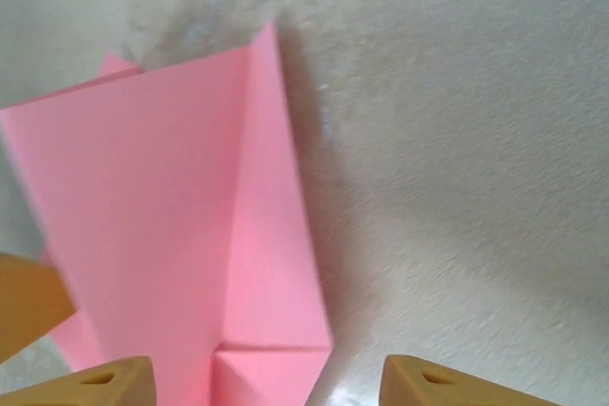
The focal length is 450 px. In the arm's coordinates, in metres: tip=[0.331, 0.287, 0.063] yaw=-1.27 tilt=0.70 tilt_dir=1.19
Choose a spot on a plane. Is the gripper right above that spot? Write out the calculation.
Plane: at (166, 239)
Spot straight below the gripper: (364, 318)
Offset right in the image ~ -0.057 m
Offset up in the image ~ 0.023 m
Image right, in the arm's axes = (cos(yaw), sin(yaw)) = (cos(-1.27), sin(-1.27)) = (0.296, -0.955)
Image up, in the arm's axes = (-sin(yaw), cos(yaw)) = (0.955, 0.296)
Move = offset right * image right + offset up * image up = -0.057 * (0.296, -0.955) + 0.023 * (0.955, 0.296) = (0.005, 0.061) m
Goal = tip + move = (0.331, 0.287) + (0.005, 0.061) = (0.336, 0.348) m
Length of the move = sqrt(0.005**2 + 0.061**2) = 0.061 m
Lined up (within 0.02 m)? 0.061 >= 0.02, so no
